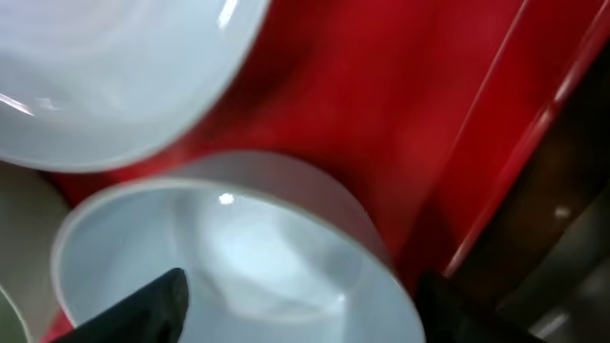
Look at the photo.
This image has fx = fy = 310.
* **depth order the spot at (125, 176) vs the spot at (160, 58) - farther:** spot at (125, 176)
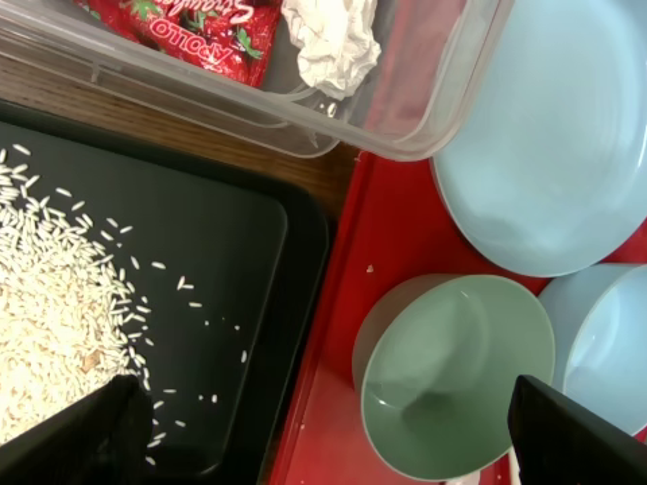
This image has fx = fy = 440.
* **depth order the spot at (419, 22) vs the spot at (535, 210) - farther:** spot at (535, 210)
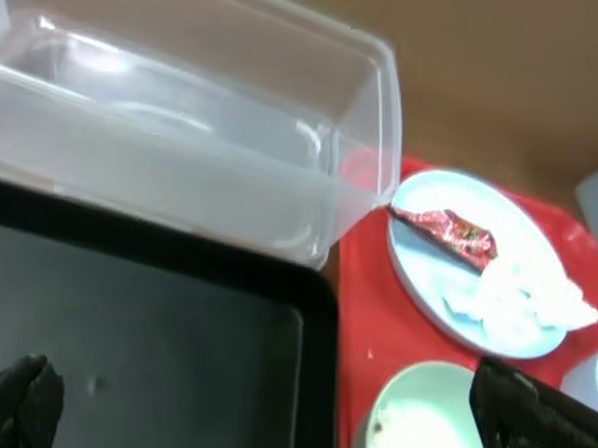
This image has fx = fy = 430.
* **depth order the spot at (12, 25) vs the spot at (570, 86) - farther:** spot at (570, 86)
